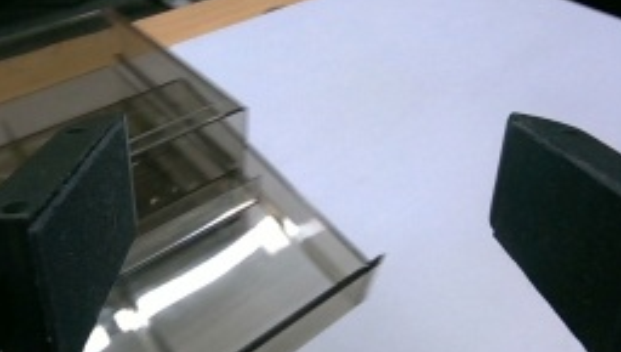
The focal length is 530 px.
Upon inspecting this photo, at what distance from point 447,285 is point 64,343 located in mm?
259

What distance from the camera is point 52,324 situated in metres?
0.07

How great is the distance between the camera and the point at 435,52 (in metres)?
0.50

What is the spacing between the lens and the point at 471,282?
1.011 ft

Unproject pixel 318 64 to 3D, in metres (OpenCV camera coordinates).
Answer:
(0.007, -0.100, 0.471)

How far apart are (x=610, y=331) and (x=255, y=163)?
0.534 feet

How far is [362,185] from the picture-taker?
360 mm

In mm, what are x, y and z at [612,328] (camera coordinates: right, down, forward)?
(46, 23, 83)

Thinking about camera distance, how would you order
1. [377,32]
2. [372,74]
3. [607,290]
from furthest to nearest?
1. [377,32]
2. [372,74]
3. [607,290]

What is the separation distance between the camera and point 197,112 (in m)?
0.24

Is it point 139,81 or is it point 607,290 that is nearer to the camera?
point 607,290

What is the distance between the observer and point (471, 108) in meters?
0.43

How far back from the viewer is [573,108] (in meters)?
0.44

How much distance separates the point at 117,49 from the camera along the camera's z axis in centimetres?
30.8

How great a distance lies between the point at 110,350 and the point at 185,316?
0.04 metres

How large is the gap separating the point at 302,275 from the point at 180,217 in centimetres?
8.7

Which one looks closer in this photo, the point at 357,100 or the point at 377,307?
the point at 377,307

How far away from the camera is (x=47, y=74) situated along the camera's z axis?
29.5 centimetres

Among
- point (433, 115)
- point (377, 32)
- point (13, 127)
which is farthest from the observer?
point (377, 32)

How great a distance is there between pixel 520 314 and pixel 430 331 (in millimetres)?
53

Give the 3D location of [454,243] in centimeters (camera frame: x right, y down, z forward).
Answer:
(8.8, 4.1, 32.9)

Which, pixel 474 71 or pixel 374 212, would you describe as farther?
pixel 474 71

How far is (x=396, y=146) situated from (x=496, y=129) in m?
0.09
